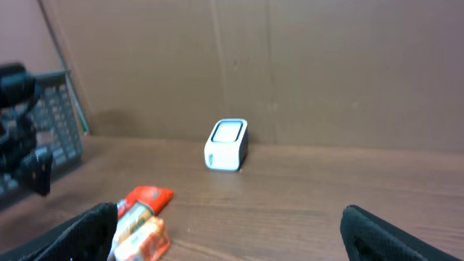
How far should the hand move laterally to line up with the red package near <154, 196> in centimeters? -> Looks like 15.1cm left.
What's the range from the camera to the red package near <154, 196> in centimeters? -> The camera is 46.0cm from the red package near <154, 196>.
